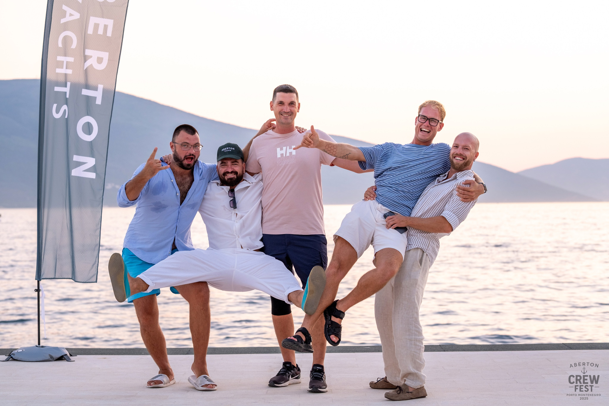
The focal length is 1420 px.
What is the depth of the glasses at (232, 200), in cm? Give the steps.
Edge pixels: (230, 188), (234, 209)
True size ≈ 12.1 cm
Apparent size = √((234 − 230)² + (209 − 188)²) = 21 px
Distance from the camera = focal length × true size / apparent size = 1420 × 12.1 / 21 = 818.2 cm
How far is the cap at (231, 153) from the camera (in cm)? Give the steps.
Edge pixels: (216, 153), (242, 150)
True size ≈ 15.2 cm
Apparent size = √((242 − 216)² + (153 − 150)²) = 26 px
Distance from the camera = focal length × true size / apparent size = 1420 × 15.2 / 26 = 830.2 cm
